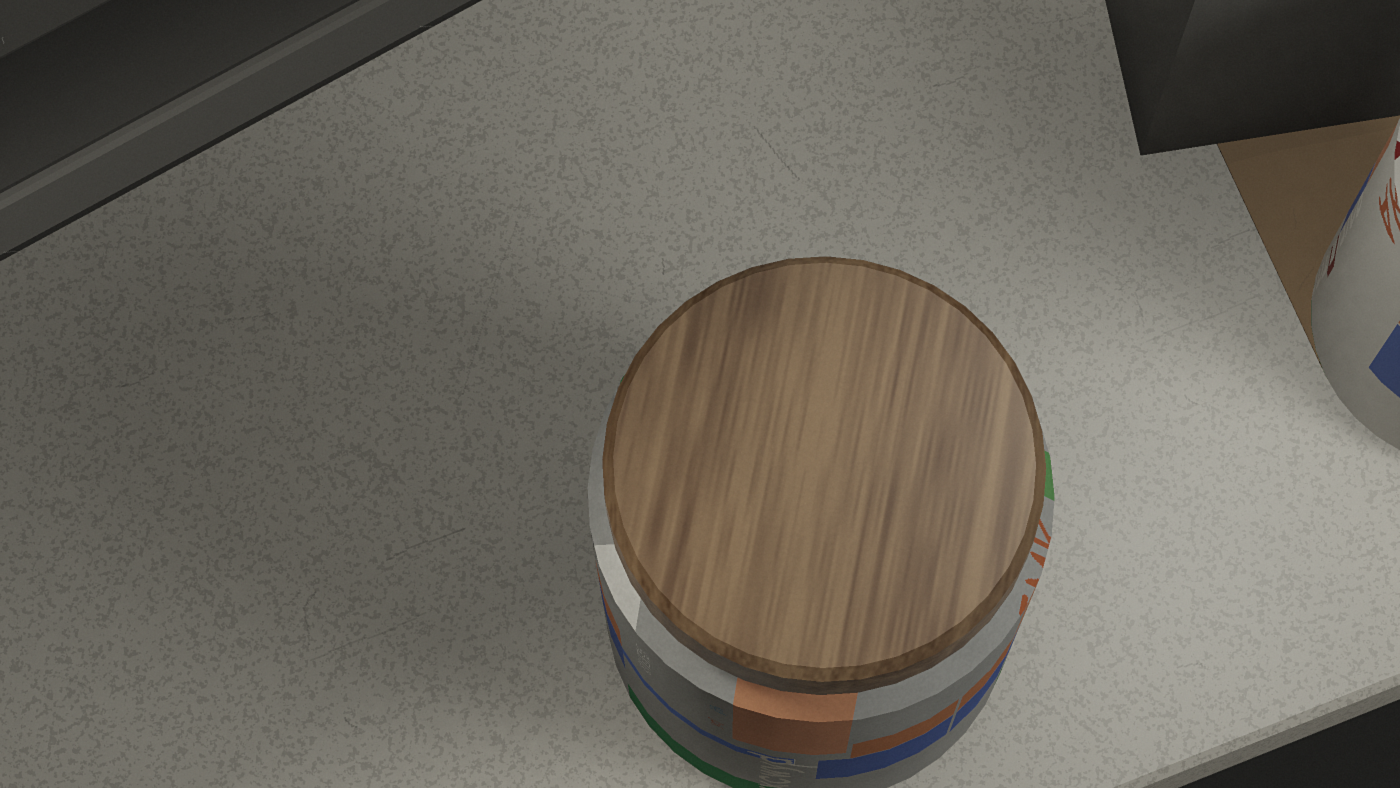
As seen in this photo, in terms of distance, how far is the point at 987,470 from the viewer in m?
0.507

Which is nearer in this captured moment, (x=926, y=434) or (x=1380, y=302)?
(x=926, y=434)

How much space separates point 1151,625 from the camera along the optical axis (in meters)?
0.610

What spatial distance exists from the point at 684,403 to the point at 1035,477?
0.208 ft

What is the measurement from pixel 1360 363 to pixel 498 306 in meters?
0.186

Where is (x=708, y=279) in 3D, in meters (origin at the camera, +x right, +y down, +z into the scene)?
(0.002, -0.025, 0.635)

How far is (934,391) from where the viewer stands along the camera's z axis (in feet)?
1.680

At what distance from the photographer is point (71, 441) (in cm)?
62.5

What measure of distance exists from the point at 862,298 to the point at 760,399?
2.7cm

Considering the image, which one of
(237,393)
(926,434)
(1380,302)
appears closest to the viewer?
(926,434)

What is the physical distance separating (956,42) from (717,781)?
0.582 ft

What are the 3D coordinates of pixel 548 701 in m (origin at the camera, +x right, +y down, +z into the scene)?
(-0.032, 0.065, 0.606)

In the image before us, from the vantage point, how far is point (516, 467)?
622mm

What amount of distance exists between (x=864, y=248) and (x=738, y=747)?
135 mm

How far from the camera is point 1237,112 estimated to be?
2.059 ft

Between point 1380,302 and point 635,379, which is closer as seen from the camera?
point 635,379

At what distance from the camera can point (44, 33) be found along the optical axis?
64.2cm

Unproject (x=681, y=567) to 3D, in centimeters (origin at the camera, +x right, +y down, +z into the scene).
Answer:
(-0.3, 3.0, 50.2)

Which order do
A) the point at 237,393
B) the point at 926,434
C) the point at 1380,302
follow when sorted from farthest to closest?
the point at 237,393 → the point at 1380,302 → the point at 926,434

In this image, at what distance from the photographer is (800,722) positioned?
1.693 ft

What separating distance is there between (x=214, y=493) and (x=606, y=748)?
102 mm

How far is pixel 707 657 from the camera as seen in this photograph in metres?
0.507
